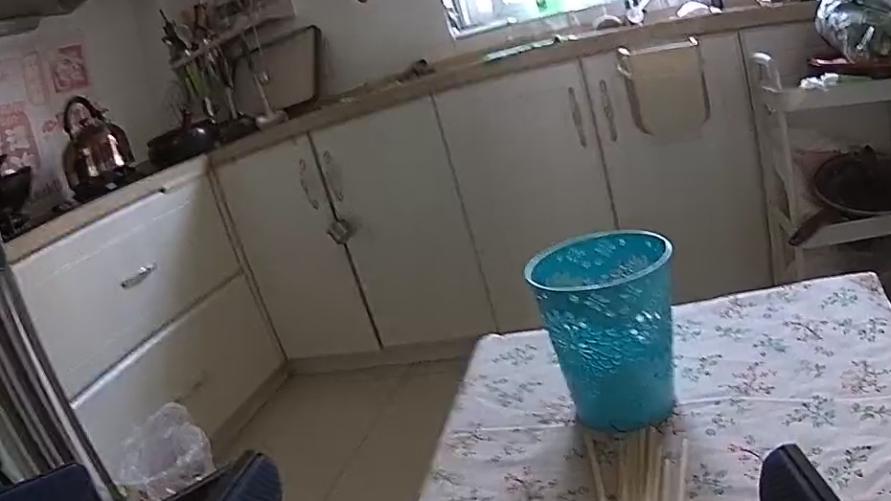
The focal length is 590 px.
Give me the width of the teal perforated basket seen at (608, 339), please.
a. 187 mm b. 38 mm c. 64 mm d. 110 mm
d
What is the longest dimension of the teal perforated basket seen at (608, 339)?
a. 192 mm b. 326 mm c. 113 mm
a
